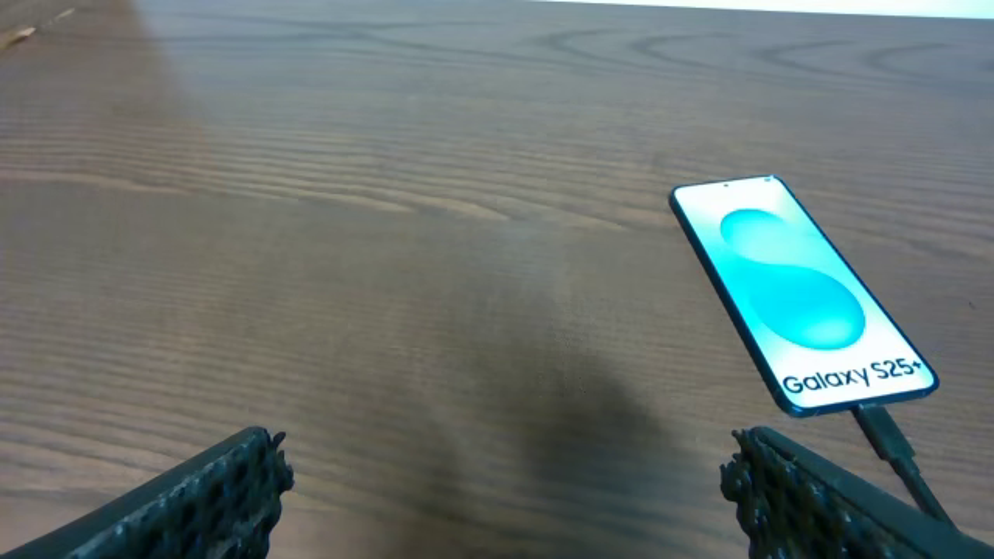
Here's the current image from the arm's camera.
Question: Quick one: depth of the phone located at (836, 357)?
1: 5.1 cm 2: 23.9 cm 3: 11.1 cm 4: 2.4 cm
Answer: 2: 23.9 cm

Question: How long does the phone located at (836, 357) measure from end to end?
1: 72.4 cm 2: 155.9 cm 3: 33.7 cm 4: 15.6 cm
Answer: 4: 15.6 cm

